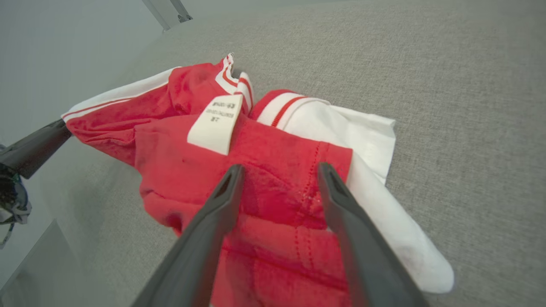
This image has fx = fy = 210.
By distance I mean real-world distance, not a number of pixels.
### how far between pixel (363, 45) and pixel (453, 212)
approximately 17 cm

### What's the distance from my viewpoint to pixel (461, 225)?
approximately 11 cm

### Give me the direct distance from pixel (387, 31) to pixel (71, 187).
approximately 45 cm

